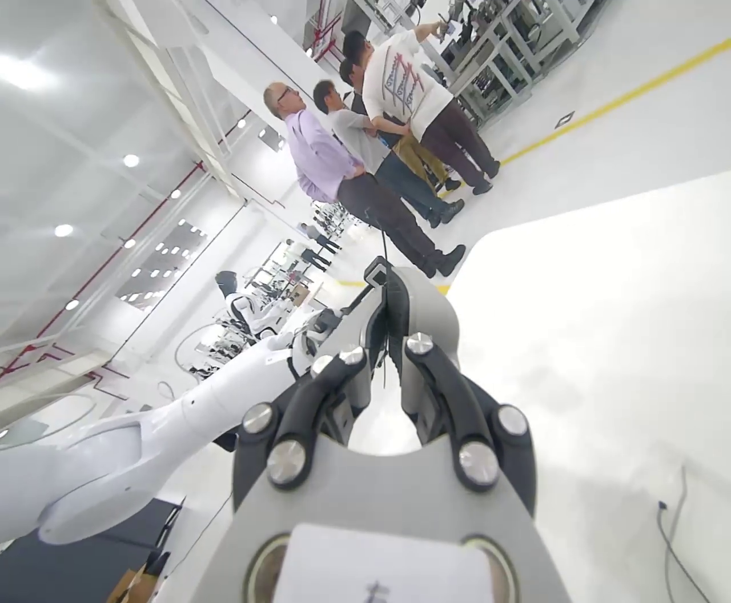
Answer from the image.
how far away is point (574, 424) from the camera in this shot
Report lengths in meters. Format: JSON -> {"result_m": 0.27}
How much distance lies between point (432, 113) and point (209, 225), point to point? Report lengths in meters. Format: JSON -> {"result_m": 6.11}
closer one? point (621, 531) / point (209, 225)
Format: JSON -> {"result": "point (621, 531)"}
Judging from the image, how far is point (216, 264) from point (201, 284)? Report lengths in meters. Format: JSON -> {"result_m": 0.53}
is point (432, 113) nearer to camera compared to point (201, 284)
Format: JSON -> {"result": true}
